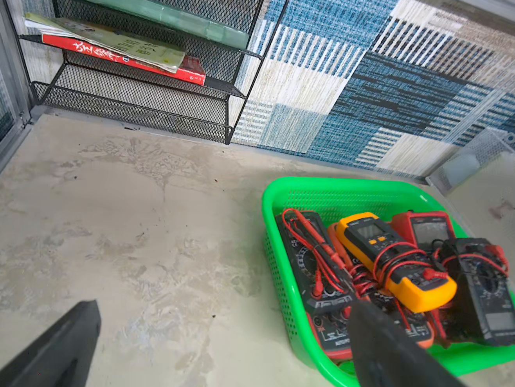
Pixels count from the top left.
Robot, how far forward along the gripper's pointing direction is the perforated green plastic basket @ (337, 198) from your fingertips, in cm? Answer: 33.1 centimeters
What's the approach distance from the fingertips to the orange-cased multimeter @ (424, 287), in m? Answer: 0.146 meters
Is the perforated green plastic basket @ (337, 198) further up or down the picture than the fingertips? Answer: up
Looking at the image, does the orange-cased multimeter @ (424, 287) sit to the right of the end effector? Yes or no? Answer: yes
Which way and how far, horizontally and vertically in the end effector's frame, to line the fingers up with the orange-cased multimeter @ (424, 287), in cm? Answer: right 22.9 centimeters / down 16.6 centimeters
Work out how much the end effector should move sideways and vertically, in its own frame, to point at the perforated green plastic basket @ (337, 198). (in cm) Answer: right 20.1 centimeters / down 17.4 centimeters
